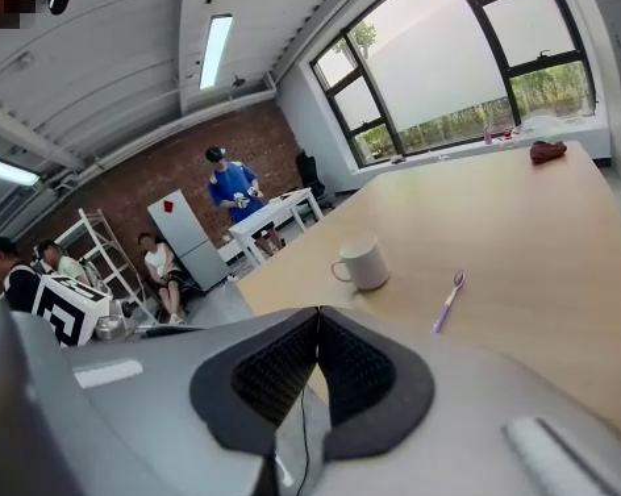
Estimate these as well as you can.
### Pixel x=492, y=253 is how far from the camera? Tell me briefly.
From the viewpoint of this photo, pixel x=492, y=253 is 0.29 m away.

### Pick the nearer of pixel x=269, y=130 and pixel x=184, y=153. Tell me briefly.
Between pixel x=269, y=130 and pixel x=184, y=153, the one closer to the camera is pixel x=184, y=153.

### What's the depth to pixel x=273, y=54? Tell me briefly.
Relative to the camera, pixel x=273, y=54 sits at a depth of 2.24 m.

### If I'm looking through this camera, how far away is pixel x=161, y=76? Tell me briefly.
From the lens, pixel x=161, y=76 is about 1.55 m away.

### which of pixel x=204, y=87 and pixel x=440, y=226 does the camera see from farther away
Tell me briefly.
Between pixel x=204, y=87 and pixel x=440, y=226, the one lying at greater depth is pixel x=204, y=87.

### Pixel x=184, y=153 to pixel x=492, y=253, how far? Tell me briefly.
Taking depth into account, pixel x=184, y=153 and pixel x=492, y=253 are 3.83 m apart.

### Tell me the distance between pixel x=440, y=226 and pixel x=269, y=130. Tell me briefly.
The real-world distance between pixel x=440, y=226 and pixel x=269, y=130 is approximately 3.87 m.

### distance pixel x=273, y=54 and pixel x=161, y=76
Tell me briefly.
The distance of pixel x=273, y=54 from pixel x=161, y=76 is about 1.76 m.

